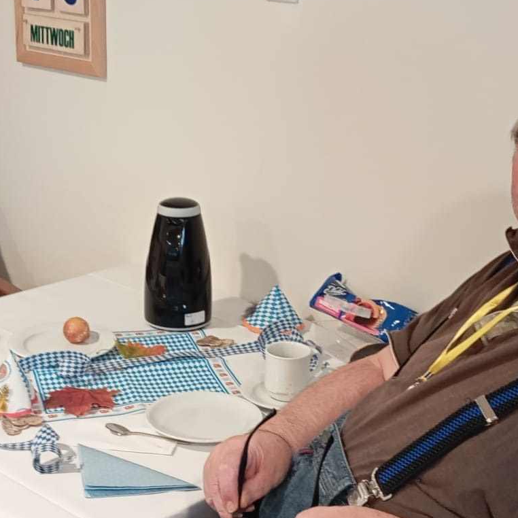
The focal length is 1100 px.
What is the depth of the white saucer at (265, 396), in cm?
175.2
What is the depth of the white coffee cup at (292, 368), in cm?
173.6
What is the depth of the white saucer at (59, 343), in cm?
195.6
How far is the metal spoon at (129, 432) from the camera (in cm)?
163.8
